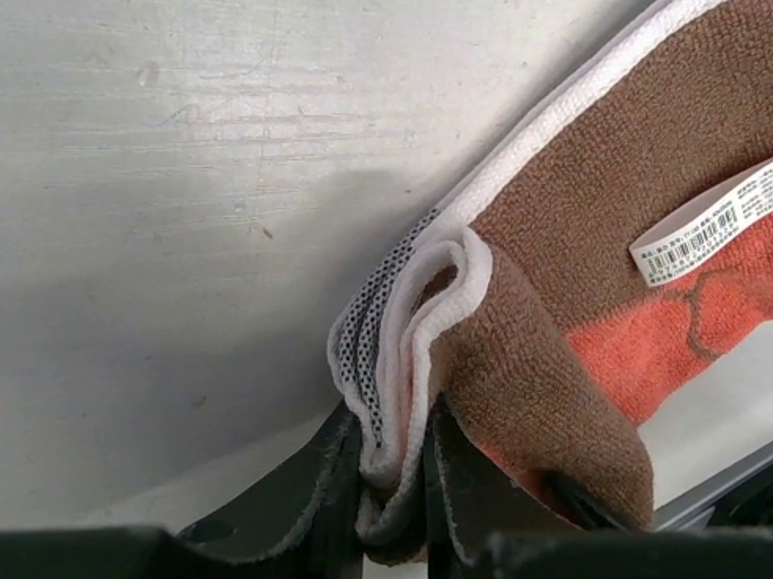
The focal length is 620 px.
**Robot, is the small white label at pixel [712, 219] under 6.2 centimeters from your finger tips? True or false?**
false

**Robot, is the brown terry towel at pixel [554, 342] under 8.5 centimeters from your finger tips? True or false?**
true

